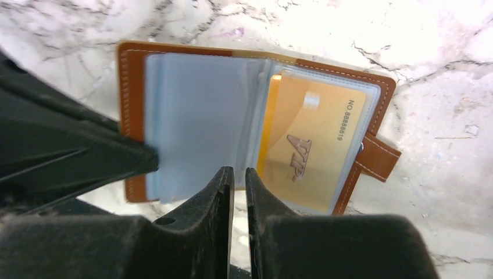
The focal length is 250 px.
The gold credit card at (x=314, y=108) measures 53 millimeters across.
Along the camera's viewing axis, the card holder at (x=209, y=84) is 128 millimeters out.
